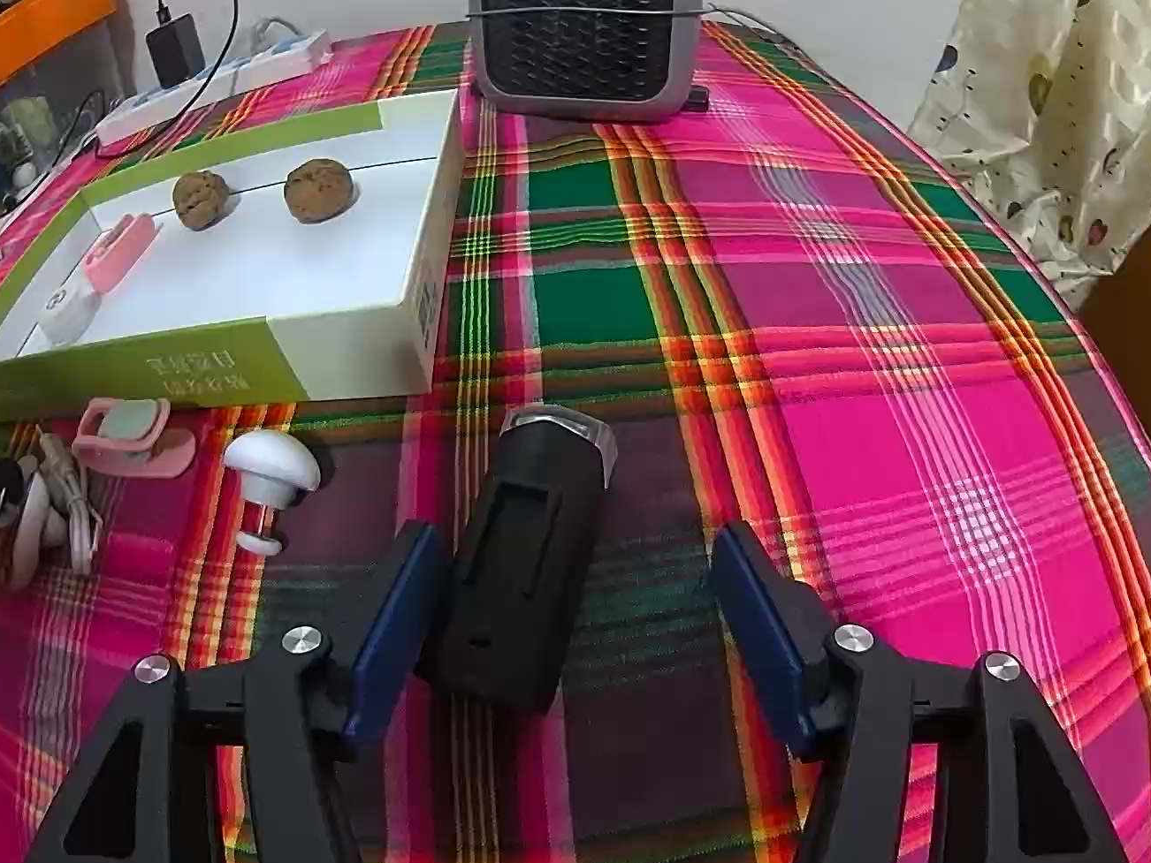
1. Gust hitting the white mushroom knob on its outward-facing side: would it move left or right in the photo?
right
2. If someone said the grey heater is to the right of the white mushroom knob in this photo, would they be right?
yes
